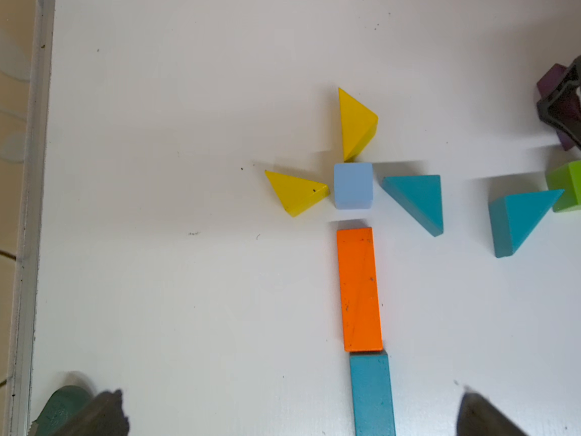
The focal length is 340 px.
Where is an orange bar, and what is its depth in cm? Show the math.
Position in the image: (356, 250)
Edge pixels: (340, 292), (377, 289)
Size in the image = √((377 - 340)² + (292 - 289)²) = 37 px
Real size ≈ 2.8 cm
Depth = focal length × real size / size in the image = 340 × 2.8 / 37 = 25.7 cm
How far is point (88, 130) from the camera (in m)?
0.352
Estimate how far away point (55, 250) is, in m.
0.338
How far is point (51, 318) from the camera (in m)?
0.327
